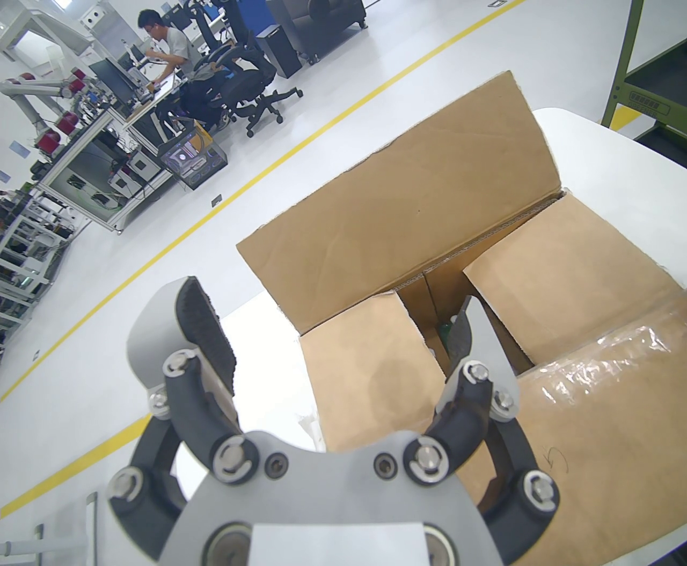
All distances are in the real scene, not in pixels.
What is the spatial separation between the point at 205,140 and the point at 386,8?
2.58m

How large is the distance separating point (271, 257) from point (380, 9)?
13.444 feet

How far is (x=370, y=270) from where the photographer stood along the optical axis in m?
0.27

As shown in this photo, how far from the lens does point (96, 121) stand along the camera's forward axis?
2.23 meters

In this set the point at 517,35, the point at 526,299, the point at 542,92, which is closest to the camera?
the point at 526,299

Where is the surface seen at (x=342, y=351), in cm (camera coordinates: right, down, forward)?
(0.8, 6.6, 25.5)

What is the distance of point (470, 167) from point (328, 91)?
262.3cm

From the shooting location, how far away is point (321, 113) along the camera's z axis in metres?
2.11

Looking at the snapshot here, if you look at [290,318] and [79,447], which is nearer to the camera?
[290,318]

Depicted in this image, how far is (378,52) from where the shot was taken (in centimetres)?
221.9

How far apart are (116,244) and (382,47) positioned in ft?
11.27

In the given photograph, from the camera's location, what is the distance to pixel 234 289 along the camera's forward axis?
5.189 feet

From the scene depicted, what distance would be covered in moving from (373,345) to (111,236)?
3961 millimetres

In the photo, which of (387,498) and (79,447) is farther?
(79,447)

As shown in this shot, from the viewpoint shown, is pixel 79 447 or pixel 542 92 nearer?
pixel 542 92

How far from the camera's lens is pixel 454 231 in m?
0.25

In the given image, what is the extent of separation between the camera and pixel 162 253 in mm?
2201

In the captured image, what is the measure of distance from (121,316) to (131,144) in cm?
205.6

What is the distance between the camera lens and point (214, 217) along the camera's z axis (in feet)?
6.85

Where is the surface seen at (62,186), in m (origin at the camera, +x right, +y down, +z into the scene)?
(-2.866, -1.036, 2.467)

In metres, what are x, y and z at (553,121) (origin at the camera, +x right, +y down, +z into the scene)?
(0.414, -0.311, 0.451)

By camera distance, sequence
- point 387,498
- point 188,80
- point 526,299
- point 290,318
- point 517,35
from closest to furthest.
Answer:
point 387,498
point 526,299
point 290,318
point 517,35
point 188,80

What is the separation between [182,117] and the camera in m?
2.74
